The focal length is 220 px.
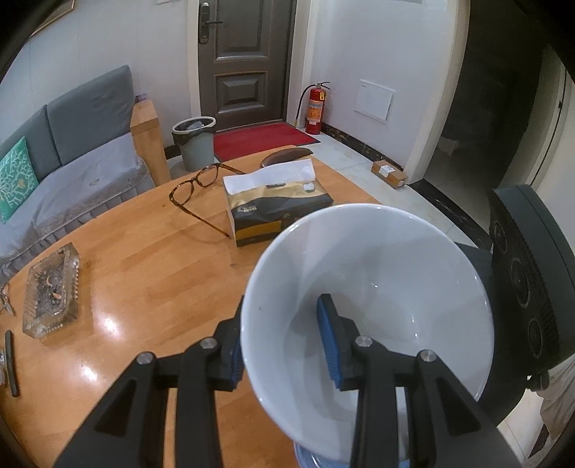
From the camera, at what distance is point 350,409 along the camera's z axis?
96mm

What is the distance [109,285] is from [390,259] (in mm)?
380

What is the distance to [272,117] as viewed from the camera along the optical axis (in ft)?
6.313

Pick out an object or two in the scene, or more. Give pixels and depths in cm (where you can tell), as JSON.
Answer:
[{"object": "wooden table", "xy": [144, 270], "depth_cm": 29.0}, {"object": "white bowl", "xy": [377, 288], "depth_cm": 14.5}, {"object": "tissue box", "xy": [277, 212], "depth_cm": 31.0}, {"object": "bin", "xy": [194, 143], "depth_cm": 112.5}, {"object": "glass ashtray", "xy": [50, 292]}, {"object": "dark case", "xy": [286, 156], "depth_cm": 52.9}]

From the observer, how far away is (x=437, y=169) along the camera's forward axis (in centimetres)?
168.9

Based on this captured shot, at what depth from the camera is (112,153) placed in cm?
78.4

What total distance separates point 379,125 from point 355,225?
5.414 feet

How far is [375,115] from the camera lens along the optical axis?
52.96 inches

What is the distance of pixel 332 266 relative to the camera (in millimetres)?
135

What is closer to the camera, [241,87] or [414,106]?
[414,106]

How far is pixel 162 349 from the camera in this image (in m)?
0.220

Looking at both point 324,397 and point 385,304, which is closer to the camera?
point 324,397

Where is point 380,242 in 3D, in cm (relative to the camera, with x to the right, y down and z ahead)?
(6.0, -0.1, 13.3)

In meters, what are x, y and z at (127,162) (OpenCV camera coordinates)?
(-0.684, -0.346, 0.711)

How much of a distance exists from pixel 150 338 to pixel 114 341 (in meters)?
0.064

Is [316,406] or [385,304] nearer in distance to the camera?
[316,406]

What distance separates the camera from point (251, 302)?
84 mm

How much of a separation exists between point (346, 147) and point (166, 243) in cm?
174.1
